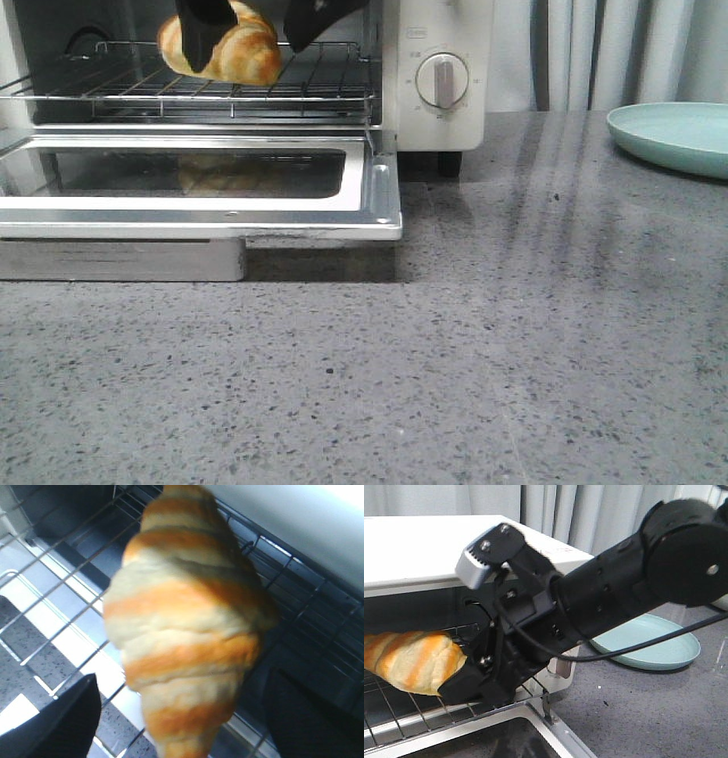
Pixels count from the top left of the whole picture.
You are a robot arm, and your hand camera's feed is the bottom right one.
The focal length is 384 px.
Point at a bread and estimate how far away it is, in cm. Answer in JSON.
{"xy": [407, 662], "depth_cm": 35.9}
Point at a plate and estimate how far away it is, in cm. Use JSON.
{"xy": [650, 654], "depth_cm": 65.1}
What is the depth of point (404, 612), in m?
0.502
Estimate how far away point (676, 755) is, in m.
0.455
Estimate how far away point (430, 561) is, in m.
0.342
